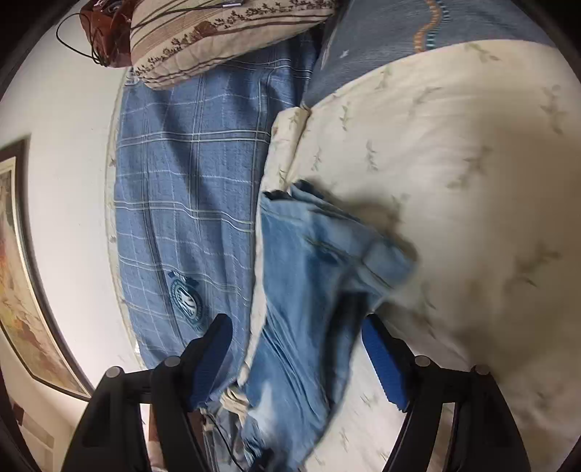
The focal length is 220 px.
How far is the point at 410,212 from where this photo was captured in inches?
3.68

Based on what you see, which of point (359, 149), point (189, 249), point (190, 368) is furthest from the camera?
point (189, 249)

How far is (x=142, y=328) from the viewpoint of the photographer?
560mm

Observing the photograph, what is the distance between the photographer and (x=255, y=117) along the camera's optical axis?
0.951ft

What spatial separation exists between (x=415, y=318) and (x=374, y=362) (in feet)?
0.09

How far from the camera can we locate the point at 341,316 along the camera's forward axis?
132 millimetres

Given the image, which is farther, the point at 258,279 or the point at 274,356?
the point at 258,279

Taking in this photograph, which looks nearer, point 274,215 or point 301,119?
point 274,215

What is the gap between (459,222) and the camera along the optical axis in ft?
0.23

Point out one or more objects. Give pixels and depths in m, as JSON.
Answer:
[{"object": "blanket", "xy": [453, 181], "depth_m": 0.070}]

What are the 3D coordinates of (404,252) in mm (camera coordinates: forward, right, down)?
(96, 51, -1)

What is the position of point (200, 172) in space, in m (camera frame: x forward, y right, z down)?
(0.361, -0.173, -0.151)

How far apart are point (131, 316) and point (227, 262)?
0.46 meters

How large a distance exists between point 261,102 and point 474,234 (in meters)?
0.34

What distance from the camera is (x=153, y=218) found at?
0.41m

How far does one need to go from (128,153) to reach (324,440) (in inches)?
23.16

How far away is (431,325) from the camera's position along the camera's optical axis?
0.262 feet

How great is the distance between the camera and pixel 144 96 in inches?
11.63
